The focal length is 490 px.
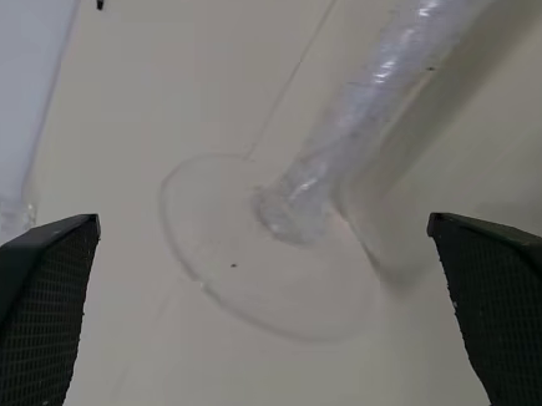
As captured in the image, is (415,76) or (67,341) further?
(415,76)

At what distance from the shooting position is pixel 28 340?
0.206 ft

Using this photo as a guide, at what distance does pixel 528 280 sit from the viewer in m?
0.076

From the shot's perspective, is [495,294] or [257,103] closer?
[495,294]

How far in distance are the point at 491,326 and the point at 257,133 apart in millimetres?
136

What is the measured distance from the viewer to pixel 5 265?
66mm

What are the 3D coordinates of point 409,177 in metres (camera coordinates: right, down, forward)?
(0.038, -0.007, 0.140)

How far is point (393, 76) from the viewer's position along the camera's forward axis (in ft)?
0.448

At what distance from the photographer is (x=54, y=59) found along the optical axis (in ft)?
1.781

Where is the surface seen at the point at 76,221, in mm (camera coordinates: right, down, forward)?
(-35, 3, 87)

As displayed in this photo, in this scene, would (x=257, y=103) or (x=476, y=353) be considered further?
(x=257, y=103)

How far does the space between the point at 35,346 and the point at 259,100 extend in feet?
0.524

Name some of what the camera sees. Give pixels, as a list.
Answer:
- wine glass (384, 59)

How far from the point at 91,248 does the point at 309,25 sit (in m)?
0.132

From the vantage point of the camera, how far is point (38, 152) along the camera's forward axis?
0.555m

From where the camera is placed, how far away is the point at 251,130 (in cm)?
20.9

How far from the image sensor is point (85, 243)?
0.288 ft
